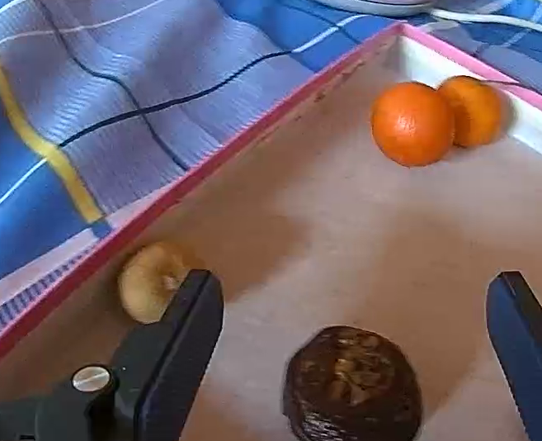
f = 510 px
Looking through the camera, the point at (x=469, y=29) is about 13.7 in away.
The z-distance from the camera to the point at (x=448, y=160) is 9.5 in.
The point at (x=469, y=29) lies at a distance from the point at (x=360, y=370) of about 12.2 in.
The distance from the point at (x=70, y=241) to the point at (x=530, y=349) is 5.7 in.
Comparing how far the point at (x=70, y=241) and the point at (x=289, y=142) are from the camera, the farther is the point at (x=289, y=142).
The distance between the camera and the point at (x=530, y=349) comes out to 3.3 in.
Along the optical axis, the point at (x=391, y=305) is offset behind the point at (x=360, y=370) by 1.8 in.
